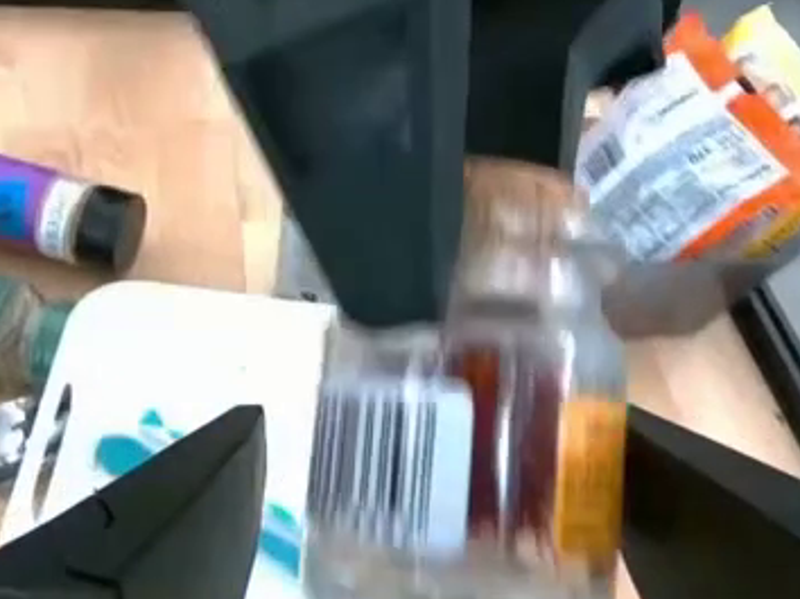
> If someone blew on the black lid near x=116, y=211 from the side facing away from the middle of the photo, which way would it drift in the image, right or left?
right
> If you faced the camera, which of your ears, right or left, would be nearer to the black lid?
right
